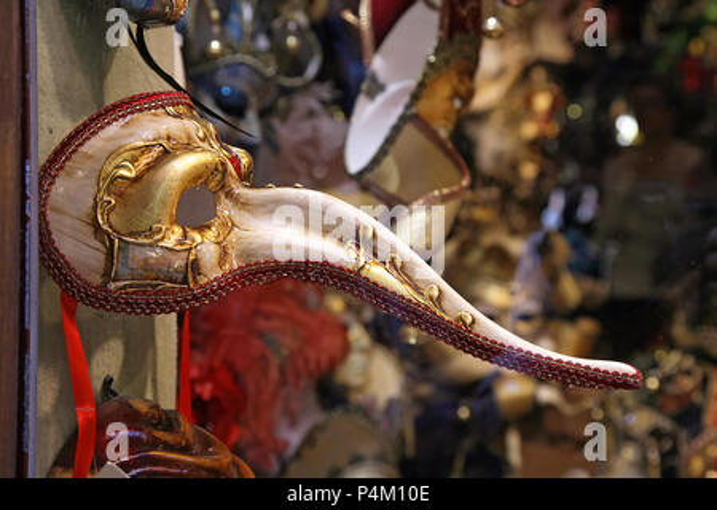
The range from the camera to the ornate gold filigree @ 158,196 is 22.2 inches.
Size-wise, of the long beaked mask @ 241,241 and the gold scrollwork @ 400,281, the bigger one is the long beaked mask.
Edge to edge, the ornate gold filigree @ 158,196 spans 3.5 inches.
